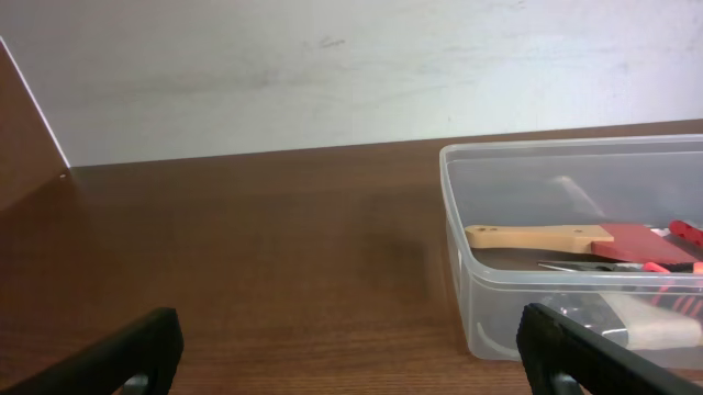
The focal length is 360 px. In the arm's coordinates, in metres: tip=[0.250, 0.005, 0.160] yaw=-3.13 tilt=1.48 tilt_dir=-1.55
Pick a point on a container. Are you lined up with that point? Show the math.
Container: pixel (591, 181)
Spot straight below the gripper: below the picture
Offset right in the picture ≈ 0.236 m
Offset up in the picture ≈ 0.257 m
Picture right, in the arm's axes = (cos(yaw), sin(yaw)) = (cos(-3.13), sin(-3.13)) = (-1.000, -0.012)
Picture up, in the arm's axes = (-sin(yaw), cos(yaw)) = (0.012, -1.000)
Move = offset right × picture right + offset up × picture up = 0.236 × (-1.000, -0.012) + 0.257 × (0.012, -1.000) = (-0.233, -0.260) m
Goal = tip + move = (0.250, 0.005) + (-0.233, -0.260) = (0.017, -0.255) m
Length of the move = √((-0.233)² + (-0.260)²) = 0.349 m
Lined up (within 0.02 m)? 0.349 ≥ 0.02, so no
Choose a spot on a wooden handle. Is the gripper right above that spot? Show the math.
Wooden handle: pixel (565, 237)
Spot straight below the gripper: below the picture
Offset right in the picture ≈ 0.188 m
Offset up in the picture ≈ 0.203 m
Picture right, in the arm's axes = (cos(yaw), sin(yaw)) = (cos(-3.13), sin(-3.13)) = (-1.000, -0.012)
Picture up, in the arm's axes = (-sin(yaw), cos(yaw)) = (0.012, -1.000)
Move = offset right × picture right + offset up × picture up = 0.188 × (-1.000, -0.012) + 0.203 × (0.012, -1.000) = (-0.186, -0.205) m
Goal = tip + move = (0.250, 0.005) + (-0.186, -0.205) = (0.064, -0.200) m
Length of the move = √((-0.186)² + (-0.205)²) = 0.277 m
Lined up (within 0.02 m)? 0.277 ≥ 0.02, so no
